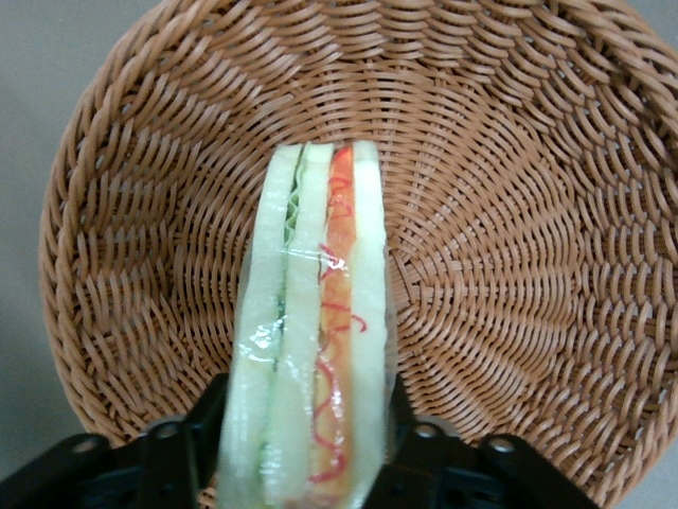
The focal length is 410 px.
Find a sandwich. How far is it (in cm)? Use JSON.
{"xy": [313, 329], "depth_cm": 13.5}
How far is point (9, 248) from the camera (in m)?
0.22
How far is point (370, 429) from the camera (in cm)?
12.8
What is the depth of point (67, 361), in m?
0.18
